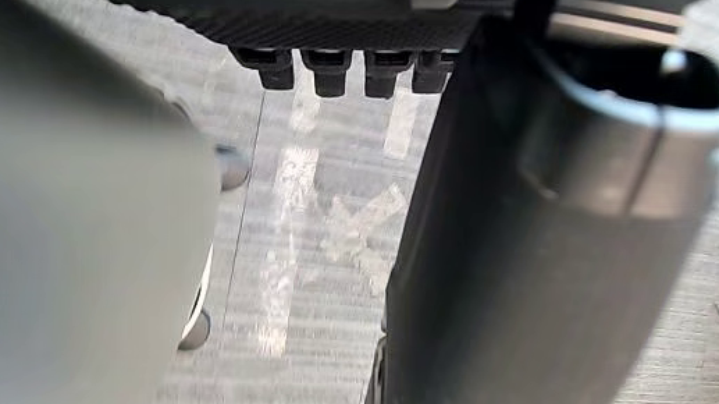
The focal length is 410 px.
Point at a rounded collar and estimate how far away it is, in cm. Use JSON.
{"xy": [641, 117], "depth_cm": 4.2}
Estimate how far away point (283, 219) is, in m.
0.63
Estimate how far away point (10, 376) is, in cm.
12.8
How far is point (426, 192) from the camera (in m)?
0.07
